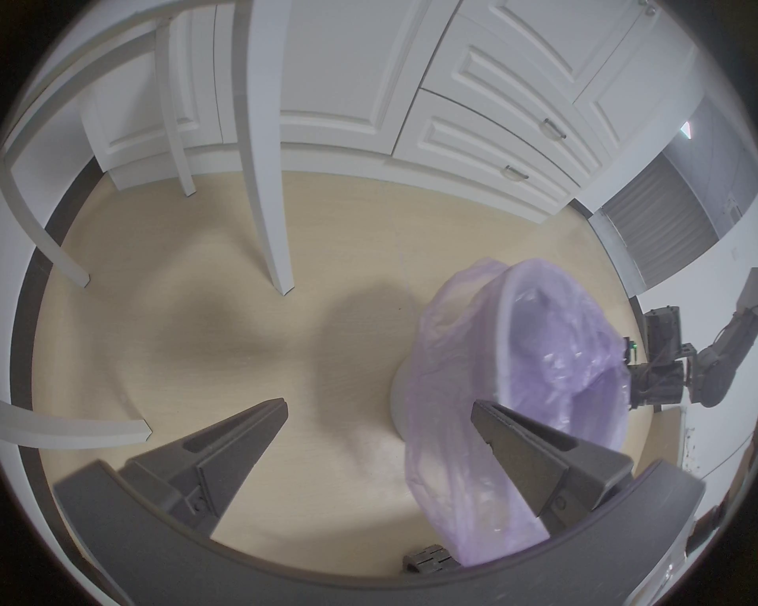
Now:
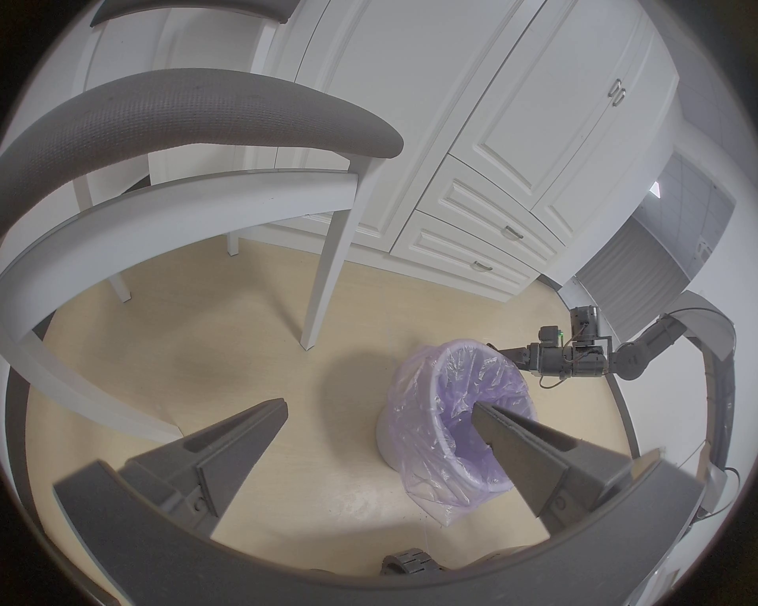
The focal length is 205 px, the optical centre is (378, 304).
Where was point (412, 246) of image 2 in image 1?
[422, 143]
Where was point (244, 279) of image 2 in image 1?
[203, 219]
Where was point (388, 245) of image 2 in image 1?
[389, 145]
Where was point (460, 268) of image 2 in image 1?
[487, 174]
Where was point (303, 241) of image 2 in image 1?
[275, 158]
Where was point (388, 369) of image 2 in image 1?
[403, 308]
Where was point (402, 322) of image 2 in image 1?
[417, 244]
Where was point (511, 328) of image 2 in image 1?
[547, 254]
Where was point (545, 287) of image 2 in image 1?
[576, 213]
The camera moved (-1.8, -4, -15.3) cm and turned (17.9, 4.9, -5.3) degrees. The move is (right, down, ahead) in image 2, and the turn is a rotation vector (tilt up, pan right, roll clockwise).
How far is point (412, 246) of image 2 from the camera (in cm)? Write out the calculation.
In image 1: (422, 143)
Lens distortion: too large to triangulate
Estimated depth: about 67.9 cm
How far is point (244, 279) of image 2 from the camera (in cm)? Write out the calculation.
In image 1: (203, 219)
Lens distortion: too large to triangulate
Estimated depth: about 49.2 cm
